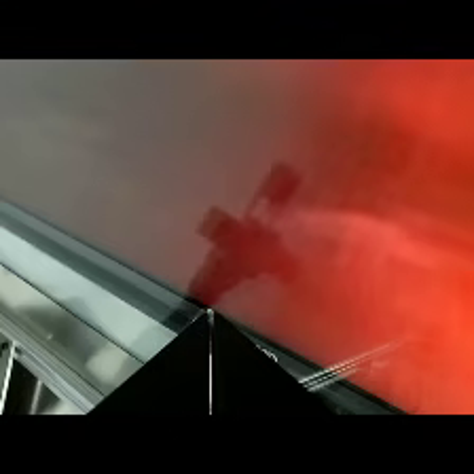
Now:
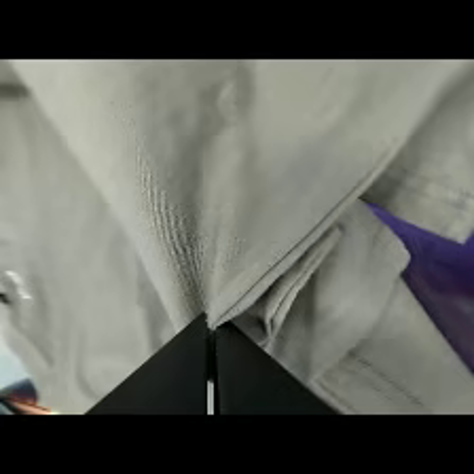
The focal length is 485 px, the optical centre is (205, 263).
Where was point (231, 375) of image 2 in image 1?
on the gripper
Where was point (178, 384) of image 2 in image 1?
on the gripper
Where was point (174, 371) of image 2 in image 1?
on the gripper
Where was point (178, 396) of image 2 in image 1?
on the gripper
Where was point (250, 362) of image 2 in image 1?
on the gripper
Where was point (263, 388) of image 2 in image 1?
on the gripper
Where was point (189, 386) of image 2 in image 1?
on the gripper
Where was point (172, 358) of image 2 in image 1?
on the gripper
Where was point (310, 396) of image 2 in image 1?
on the gripper
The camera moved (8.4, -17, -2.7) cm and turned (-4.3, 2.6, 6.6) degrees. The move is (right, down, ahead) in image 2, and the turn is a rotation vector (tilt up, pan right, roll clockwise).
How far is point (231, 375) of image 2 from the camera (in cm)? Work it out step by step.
Same point in image 1: it moves with the camera, so can't triangulate
Estimated depth ≈ 14.4 cm
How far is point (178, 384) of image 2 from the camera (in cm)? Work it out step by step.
Same point in image 1: it moves with the camera, so can't triangulate
Estimated depth ≈ 13.4 cm
